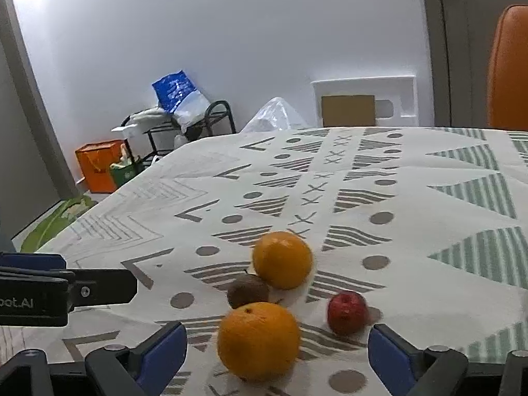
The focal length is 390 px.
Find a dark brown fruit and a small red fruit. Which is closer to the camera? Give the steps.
Dark brown fruit: pixel (246, 290), depth ≈ 23.0 cm
Small red fruit: pixel (347, 313), depth ≈ 20.2 cm
Compare the depths: 20.2 < 23.0
Answer: small red fruit
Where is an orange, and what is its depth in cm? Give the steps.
Position in the image: (258, 343)
Opposite edges: (217, 341), (299, 341)
Apparent size = 299 - 217 = 82 px
True size ≈ 4.1 cm
Depth = focal length × true size / apparent size = 390 × 4.1 / 82 = 19.5 cm
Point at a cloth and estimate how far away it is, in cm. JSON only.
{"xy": [421, 220], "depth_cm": 27.2}
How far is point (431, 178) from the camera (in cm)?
31.9
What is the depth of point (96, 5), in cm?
181.8
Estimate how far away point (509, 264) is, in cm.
21.5
